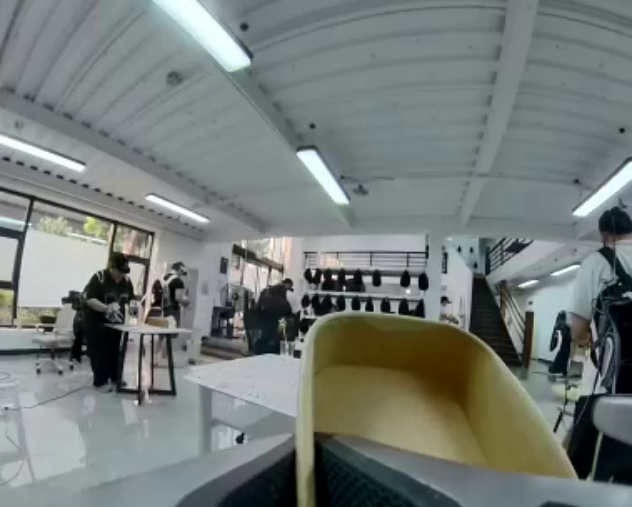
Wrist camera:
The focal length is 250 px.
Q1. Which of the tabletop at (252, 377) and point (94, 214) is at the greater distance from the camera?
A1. point (94, 214)

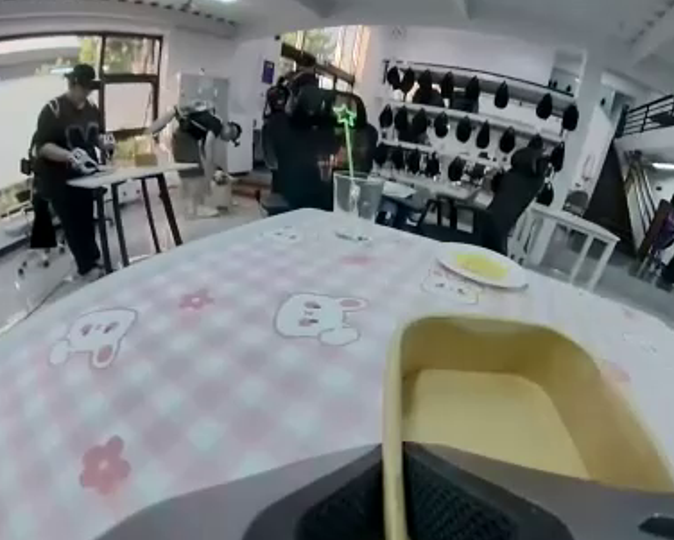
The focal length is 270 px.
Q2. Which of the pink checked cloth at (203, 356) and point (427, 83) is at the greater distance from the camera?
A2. point (427, 83)

